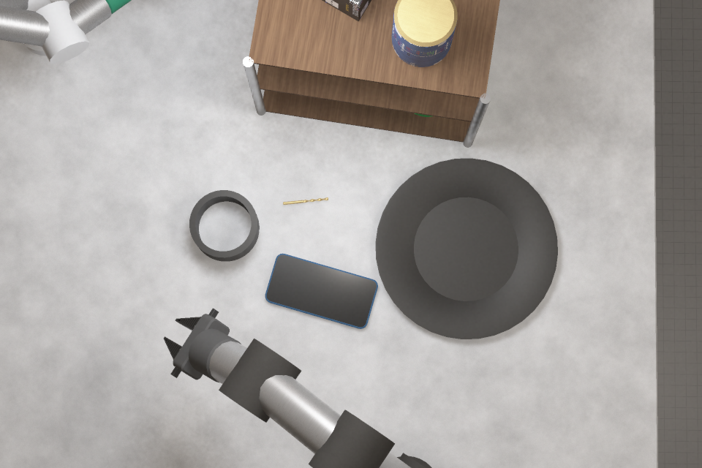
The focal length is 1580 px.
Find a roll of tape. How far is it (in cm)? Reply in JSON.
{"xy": [207, 204], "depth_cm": 218.3}
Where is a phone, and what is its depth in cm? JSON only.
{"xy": [321, 291], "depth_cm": 219.0}
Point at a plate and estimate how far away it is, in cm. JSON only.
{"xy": [466, 248], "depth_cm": 220.2}
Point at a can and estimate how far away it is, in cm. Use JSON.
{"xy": [423, 31], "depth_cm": 183.5}
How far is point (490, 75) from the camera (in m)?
2.24
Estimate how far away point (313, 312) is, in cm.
218.6
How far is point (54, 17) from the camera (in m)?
2.03
